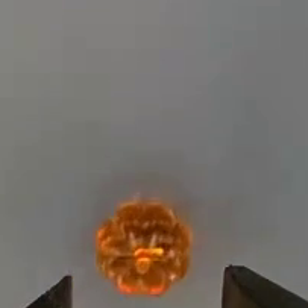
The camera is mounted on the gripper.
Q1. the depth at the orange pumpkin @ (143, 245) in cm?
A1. 11.9 cm

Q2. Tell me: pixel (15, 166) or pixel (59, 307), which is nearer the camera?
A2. pixel (59, 307)

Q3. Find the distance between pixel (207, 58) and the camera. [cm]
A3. 12.3 cm

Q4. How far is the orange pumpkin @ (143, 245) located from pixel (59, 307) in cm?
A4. 4.0 cm

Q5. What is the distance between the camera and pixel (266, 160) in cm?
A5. 12.8 cm

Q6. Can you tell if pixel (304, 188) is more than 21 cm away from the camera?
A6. no

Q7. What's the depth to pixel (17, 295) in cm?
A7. 13.2 cm

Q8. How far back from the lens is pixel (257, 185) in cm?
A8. 12.9 cm

